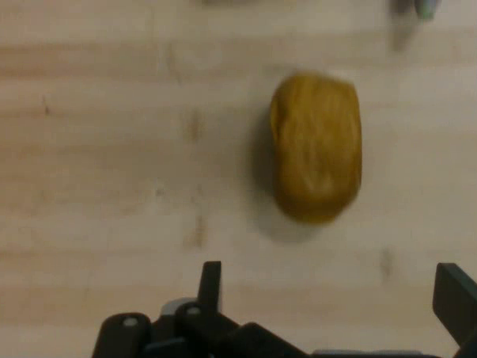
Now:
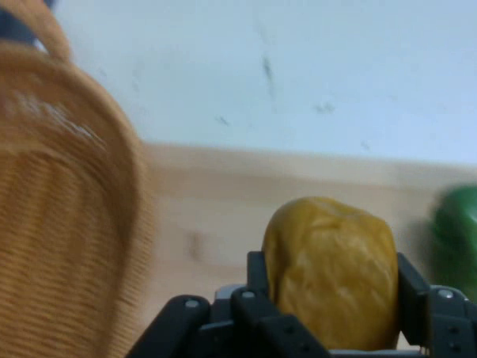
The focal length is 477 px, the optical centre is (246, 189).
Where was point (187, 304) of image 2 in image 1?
on the gripper
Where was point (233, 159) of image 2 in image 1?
out of view
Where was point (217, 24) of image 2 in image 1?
out of view
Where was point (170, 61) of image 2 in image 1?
out of view
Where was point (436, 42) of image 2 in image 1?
out of view
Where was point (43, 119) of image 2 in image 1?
out of view
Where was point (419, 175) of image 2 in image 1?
out of view
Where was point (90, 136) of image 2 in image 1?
out of view
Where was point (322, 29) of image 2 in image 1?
out of view
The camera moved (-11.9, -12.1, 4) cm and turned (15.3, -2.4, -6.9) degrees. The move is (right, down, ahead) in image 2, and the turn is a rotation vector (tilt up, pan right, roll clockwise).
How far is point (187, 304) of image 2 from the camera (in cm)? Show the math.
In image 1: it moves with the camera, so can't triangulate
Depth ~ 13.2 cm
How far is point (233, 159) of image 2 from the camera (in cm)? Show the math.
In image 1: out of view, so can't triangulate
Depth ~ 37.6 cm
